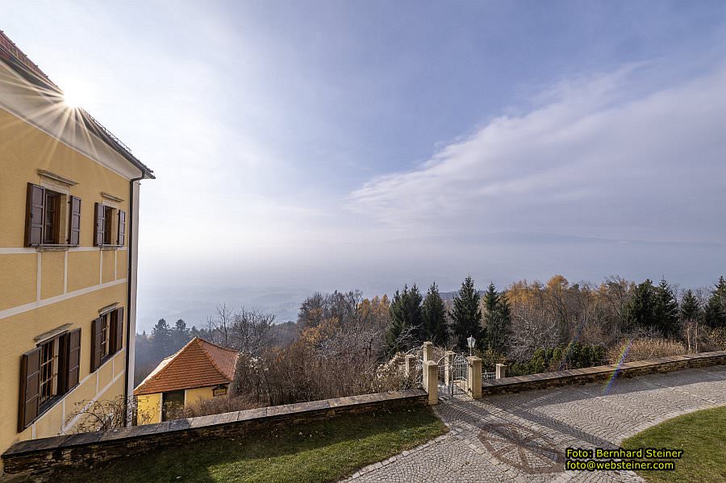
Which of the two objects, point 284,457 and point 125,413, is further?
point 125,413

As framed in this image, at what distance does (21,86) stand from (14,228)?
2.38 m

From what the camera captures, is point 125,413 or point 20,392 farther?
point 125,413

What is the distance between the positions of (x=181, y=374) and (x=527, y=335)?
26204mm

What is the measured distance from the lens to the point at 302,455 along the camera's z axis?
20.3ft

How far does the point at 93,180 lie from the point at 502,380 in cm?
1234

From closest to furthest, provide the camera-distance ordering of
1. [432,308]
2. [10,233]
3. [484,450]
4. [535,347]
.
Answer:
[10,233], [484,450], [535,347], [432,308]

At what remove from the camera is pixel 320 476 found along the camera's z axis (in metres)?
5.57

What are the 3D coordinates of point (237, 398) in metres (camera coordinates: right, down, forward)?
(-5.01, 6.29, 13.37)

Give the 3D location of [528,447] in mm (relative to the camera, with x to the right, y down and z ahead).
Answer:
(3283, 4090, 6625)

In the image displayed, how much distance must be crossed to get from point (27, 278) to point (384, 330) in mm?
38579

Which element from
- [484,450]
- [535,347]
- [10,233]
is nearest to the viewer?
[10,233]

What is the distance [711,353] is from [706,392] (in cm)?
451

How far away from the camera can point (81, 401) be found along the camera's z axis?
7953mm

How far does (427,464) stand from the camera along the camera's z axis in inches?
239

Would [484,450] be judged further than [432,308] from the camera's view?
No

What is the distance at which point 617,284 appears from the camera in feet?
144

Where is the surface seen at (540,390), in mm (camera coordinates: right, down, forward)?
(5197, 4360, 9773)

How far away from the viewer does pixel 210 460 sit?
6.05 m

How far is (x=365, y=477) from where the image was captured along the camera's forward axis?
5.65m

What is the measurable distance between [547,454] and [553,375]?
4510 millimetres

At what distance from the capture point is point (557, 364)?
789 inches

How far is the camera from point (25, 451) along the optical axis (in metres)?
5.61
